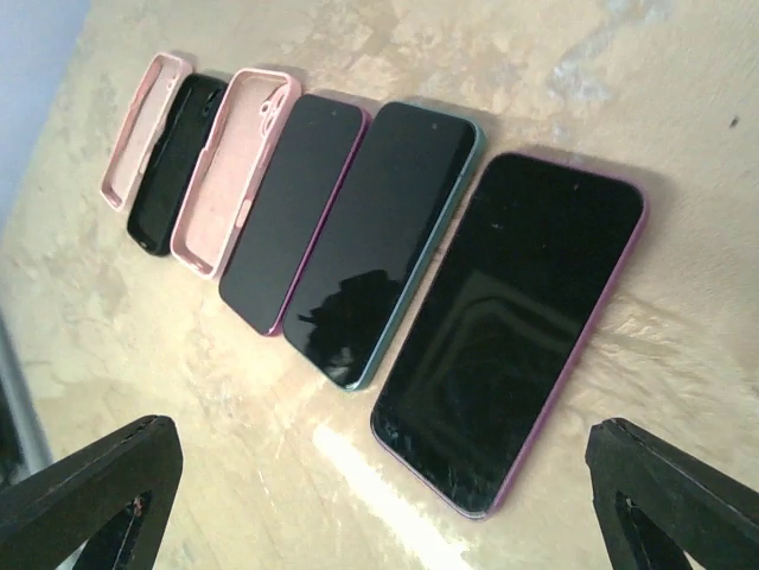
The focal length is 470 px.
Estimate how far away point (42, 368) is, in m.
0.496
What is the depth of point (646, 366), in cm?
16.5
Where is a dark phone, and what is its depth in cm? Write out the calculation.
Position in the image: (191, 115)
Edge pixels: (143, 248), (204, 75)
Size in pixels = √((204 − 143)² + (248 − 75)²) = 183 px
Physical size ≈ 15.5 cm
Distance = focal length × physical size ÷ size in pixels = 470 × 15.5 ÷ 183 = 39.8 cm
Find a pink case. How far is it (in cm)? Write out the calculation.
Position in the image: (259, 100)
Edge pixels: (187, 266), (272, 72)
Size in pixels = √((272 − 187)² + (266 − 72)²) = 212 px
Physical size ≈ 15.3 cm
Distance = focal length × physical size ÷ size in pixels = 470 × 15.3 ÷ 212 = 33.9 cm
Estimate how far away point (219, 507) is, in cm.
28.5
